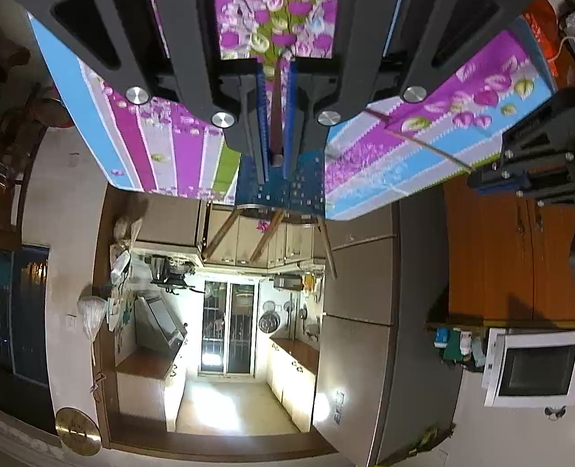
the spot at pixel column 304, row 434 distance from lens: 1.62 m
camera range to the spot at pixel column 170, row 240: 1.67 m
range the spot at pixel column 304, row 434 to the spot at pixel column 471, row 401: 1.20 m
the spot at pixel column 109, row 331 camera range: 1.36 m
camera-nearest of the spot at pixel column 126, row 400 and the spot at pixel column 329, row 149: The spot at pixel column 329, row 149
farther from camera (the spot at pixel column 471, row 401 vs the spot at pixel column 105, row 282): The spot at pixel column 105, row 282
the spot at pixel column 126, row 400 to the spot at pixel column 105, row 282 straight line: 0.86 m
